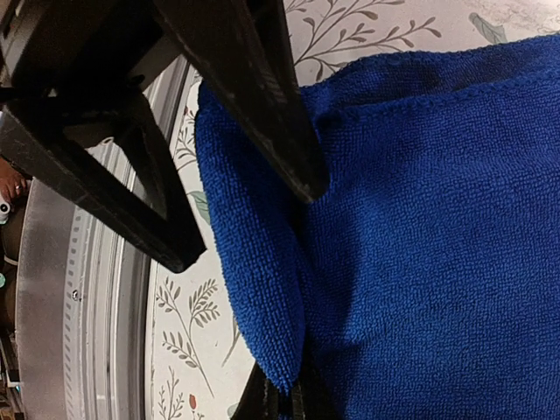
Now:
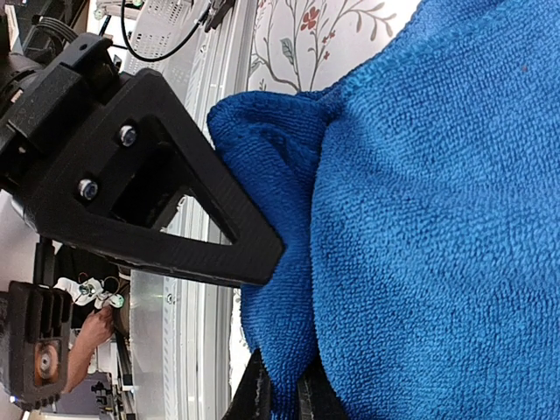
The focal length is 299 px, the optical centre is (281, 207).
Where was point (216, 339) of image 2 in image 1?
[129, 340]
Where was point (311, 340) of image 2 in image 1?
moved
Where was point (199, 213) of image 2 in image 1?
hidden
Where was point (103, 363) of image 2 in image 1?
out of view
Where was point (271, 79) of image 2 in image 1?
hidden
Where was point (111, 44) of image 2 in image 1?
moved
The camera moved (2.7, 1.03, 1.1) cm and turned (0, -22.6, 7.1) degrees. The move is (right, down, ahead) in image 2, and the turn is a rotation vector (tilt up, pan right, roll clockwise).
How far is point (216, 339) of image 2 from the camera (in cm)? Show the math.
Match in image 1: (129, 340)
Lens distortion: too large to triangulate
Estimated depth ≈ 19.7 cm
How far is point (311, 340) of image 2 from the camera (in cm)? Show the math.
Match in image 1: it moved, so can't triangulate
Estimated depth ≈ 7.6 cm
